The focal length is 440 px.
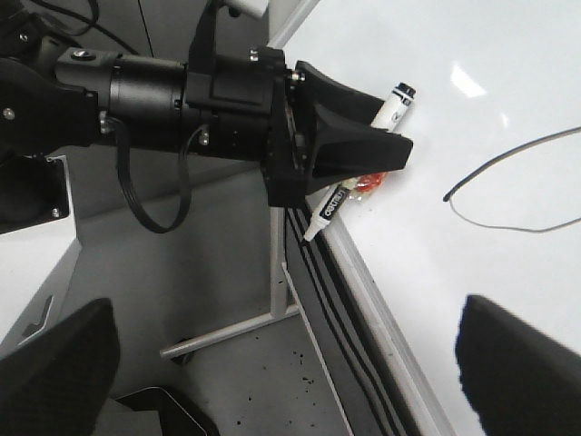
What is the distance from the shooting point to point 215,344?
117.8 cm

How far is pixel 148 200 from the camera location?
140.8cm

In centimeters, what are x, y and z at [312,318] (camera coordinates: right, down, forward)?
(2.8, 16.5, 66.8)

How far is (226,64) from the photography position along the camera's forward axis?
0.837ft

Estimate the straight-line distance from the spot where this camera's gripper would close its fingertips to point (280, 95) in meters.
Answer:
0.176

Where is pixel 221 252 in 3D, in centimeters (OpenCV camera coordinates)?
(-22.0, 13.1, 134.2)

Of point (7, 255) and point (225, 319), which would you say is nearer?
point (7, 255)

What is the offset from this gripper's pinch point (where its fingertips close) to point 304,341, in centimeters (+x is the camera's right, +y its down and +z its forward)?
(2.7, 32.5, 107.5)

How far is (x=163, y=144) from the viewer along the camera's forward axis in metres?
0.266

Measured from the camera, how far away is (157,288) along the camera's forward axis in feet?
4.149

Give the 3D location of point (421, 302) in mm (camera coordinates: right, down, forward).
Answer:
(83, 61, 290)

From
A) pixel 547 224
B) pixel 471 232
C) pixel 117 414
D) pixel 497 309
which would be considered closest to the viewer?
pixel 497 309

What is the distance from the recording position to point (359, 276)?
32.3 cm

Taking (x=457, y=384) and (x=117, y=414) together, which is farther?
(x=117, y=414)

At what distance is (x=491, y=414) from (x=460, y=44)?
0.259 metres

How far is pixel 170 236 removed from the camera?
4.474 feet

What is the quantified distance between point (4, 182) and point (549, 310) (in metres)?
0.432

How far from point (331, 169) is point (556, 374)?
203 millimetres

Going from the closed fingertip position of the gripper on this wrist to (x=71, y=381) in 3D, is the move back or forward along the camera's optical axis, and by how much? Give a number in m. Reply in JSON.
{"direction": "back", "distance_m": 0.026}

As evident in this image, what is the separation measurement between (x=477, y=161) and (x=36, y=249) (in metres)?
0.411

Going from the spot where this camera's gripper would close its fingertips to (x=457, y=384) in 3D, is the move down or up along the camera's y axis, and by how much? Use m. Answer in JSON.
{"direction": "down", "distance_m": 0.072}

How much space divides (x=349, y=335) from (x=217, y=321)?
801mm

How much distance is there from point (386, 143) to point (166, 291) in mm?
1108

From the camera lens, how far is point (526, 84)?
263mm

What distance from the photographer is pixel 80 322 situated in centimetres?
9.5

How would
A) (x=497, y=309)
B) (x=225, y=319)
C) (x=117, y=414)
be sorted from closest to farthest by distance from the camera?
(x=497, y=309) < (x=117, y=414) < (x=225, y=319)

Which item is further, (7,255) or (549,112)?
(7,255)
